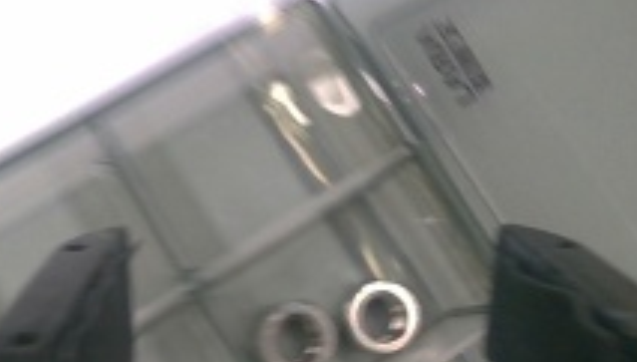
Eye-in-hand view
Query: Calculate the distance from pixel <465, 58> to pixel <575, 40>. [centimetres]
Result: around 4.1 cm
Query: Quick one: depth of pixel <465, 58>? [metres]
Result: around 0.216 m
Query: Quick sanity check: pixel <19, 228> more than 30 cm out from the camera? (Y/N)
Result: N
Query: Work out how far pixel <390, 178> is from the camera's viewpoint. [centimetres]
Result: around 21.0 cm
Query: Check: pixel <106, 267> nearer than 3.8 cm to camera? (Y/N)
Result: N
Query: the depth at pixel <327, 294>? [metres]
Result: around 0.198 m
